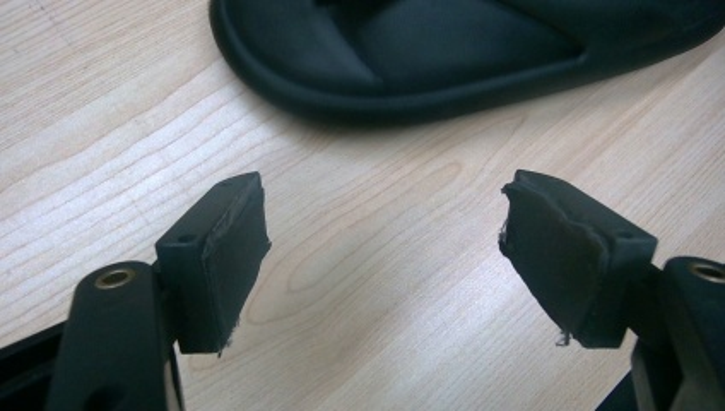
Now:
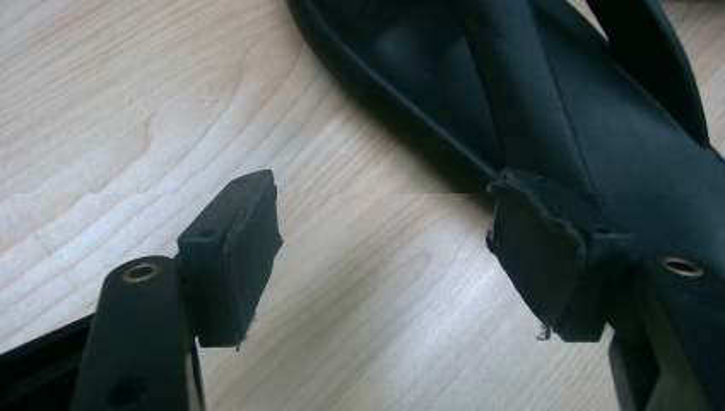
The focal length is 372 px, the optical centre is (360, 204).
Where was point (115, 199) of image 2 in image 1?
[199, 91]
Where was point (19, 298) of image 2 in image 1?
[124, 161]
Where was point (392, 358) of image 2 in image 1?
[425, 241]
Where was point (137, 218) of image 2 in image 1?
[217, 107]
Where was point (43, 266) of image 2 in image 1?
[142, 138]
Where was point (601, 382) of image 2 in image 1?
hidden
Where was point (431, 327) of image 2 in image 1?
[461, 220]
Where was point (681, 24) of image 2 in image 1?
out of view
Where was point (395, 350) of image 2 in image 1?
[429, 234]
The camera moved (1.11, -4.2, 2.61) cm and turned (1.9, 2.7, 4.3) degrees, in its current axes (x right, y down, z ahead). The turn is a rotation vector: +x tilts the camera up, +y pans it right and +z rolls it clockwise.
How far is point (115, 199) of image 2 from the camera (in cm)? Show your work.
Same point in image 1: (199, 91)
Lens distortion: small
Corrected for the turn = (199, 91) rotated by (-1.9, -2.7, -4.3) degrees = (172, 115)
Parallax in y = 115 - 199 = -84 px
Pixels from centre = 115 - 204 = -89 px
Depth = (focal length * move down - pixels from centre * move ahead) / parallax = (372 * (-4.2) - (-89) * 2.61) / (-84) = (-1562.4 - (-232.29)) / (-84) = -1330.11 / (-84) = 15.8 cm
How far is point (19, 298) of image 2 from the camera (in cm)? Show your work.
Same point in image 1: (124, 161)
Lens distortion: small
Corrected for the turn = (124, 161) rotated by (-1.9, -2.7, -4.3) degrees = (97, 191)
Parallax in y = 191 - 298 = -107 px
Pixels from centre = 191 - 204 = -13 px
Depth = (focal length * move down - pixels from centre * move ahead) / parallax = (372 * (-4.2) - (-13) * 2.61) / (-107) = (-1562.4 - (-33.93)) / (-107) = -1528.47 / (-107) = 14.3 cm
